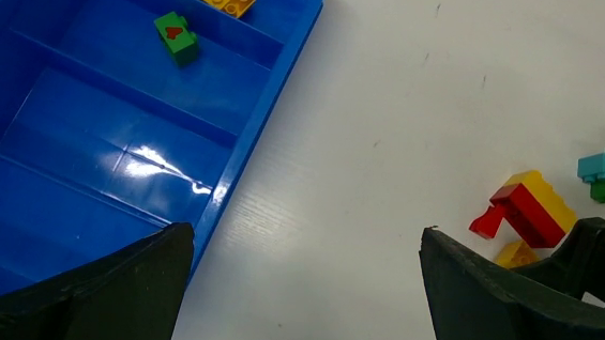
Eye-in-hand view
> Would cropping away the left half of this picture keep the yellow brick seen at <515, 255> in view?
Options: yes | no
yes
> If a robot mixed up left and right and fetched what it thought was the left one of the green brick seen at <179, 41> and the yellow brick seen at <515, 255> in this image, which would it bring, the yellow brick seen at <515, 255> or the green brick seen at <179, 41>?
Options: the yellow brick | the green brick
the yellow brick
